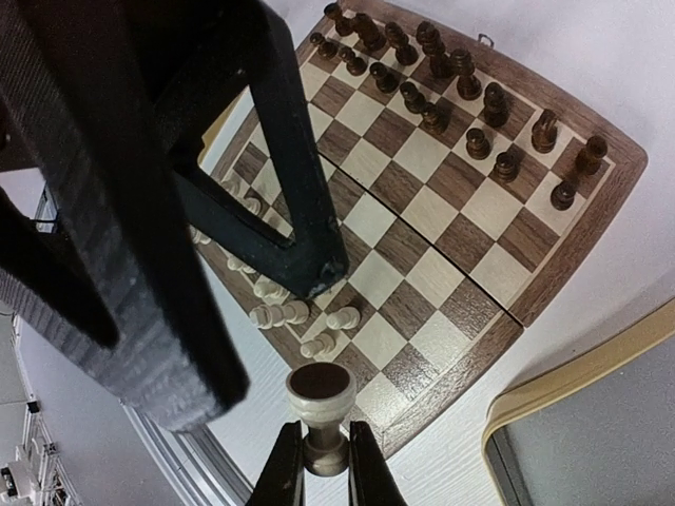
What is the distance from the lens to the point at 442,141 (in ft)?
0.764

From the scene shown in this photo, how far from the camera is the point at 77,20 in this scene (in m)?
0.027

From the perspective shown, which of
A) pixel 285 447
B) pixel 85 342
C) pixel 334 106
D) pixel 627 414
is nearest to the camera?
pixel 85 342

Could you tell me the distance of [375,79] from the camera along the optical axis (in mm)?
250

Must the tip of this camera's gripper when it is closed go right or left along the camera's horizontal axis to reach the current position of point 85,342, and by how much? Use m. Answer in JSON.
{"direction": "left", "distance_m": 0.032}

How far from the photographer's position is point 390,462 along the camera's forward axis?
0.848 ft

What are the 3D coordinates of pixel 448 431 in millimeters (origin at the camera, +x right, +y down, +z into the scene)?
(89, 134, 240)

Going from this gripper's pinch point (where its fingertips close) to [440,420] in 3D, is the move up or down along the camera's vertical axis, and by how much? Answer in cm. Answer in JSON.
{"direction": "down", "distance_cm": 7.3}

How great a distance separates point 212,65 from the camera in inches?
3.38

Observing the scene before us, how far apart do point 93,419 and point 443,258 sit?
0.582m

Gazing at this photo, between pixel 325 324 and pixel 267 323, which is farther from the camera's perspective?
pixel 325 324

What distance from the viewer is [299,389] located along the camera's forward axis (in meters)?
0.079

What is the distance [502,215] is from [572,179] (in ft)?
0.174

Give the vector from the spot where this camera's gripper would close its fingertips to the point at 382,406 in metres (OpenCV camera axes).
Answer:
(0.038, 0.057, 0.148)

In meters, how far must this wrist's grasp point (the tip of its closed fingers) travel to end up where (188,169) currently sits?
0.089

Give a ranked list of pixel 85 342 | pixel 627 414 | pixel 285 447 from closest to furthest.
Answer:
1. pixel 85 342
2. pixel 285 447
3. pixel 627 414

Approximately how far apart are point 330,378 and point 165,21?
96 mm

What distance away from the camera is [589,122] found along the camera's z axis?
0.185 meters

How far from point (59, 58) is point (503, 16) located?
0.322 m

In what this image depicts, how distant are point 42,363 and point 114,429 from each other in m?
0.341

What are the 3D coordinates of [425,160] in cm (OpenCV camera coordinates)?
(6.6, -6.3, 23.8)

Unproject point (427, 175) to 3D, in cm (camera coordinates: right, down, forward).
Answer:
(6.6, -5.3, 23.6)

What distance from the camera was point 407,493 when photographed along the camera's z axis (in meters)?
0.249

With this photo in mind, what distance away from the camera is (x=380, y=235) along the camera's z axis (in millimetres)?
250

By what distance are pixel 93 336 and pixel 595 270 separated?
0.870 feet

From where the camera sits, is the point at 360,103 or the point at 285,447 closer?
the point at 285,447
